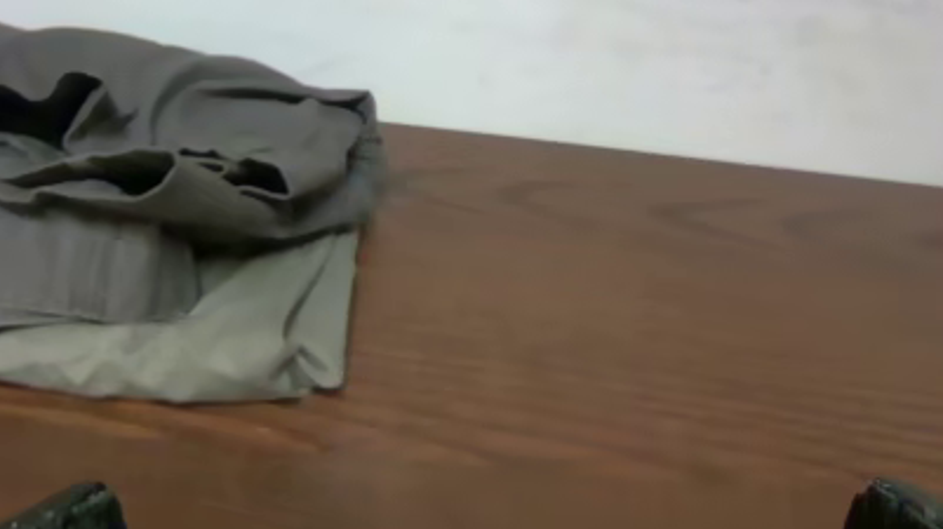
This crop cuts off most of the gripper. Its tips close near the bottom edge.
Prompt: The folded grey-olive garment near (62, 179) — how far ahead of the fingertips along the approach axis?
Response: approximately 227 mm

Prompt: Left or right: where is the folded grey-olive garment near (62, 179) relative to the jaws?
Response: left

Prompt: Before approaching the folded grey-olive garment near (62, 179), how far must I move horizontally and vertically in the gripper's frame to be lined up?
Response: left by 179 mm, then down by 41 mm

